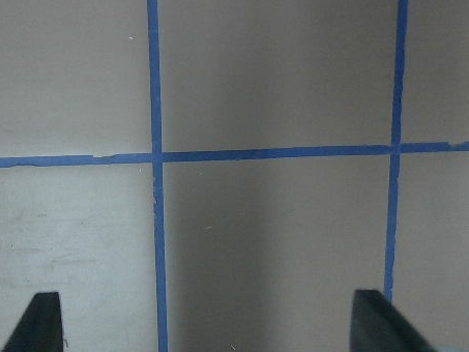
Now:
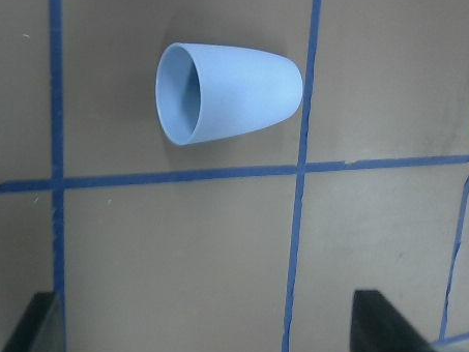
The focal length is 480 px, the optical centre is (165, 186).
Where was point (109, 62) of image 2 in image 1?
[200, 56]
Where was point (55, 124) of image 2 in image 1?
[155, 109]
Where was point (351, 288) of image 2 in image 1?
[463, 277]
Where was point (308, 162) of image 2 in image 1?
[403, 142]
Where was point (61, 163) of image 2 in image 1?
[160, 138]
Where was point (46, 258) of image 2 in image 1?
[147, 219]
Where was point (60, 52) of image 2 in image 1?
[159, 50]
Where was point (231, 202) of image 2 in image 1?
[318, 179]
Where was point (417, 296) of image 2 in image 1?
out of view
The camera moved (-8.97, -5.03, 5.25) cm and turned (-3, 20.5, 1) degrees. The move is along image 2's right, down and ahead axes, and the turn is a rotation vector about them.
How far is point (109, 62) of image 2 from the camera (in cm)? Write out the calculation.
Match in image 1: (200, 56)
Lens distortion: small
Without the rotation = (200, 56) rotated by (3, -20.5, -1) degrees = (21, 23)
Shift in x = 21 − 109 = -88 px
Pixels from centre = 21 − 165 = -144 px
Depth = (focal length × move right − pixels from centre × move ahead) ÷ shift = (480 × (-8.97) − (-144) × 5.25) ÷ (-88) = (-4305.6 − (-756)) ÷ (-88) = -3549.6 ÷ (-88) = 40.3 cm
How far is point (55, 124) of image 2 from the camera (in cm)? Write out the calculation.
Match in image 1: (155, 109)
Lens distortion: small
Without the rotation = (155, 109) rotated by (3, -20.5, -1) degrees = (-29, 78)
Shift in x = -29 − 55 = -84 px
Pixels from centre = -29 − 165 = -194 px
Depth = (focal length × move right − pixels from centre × move ahead) ÷ shift = (480 × (-8.97) − (-194) × 5.25) ÷ (-84) = (-4305.6 − (-1018.5)) ÷ (-84) = -3287.1 ÷ (-84) = 39.1 cm
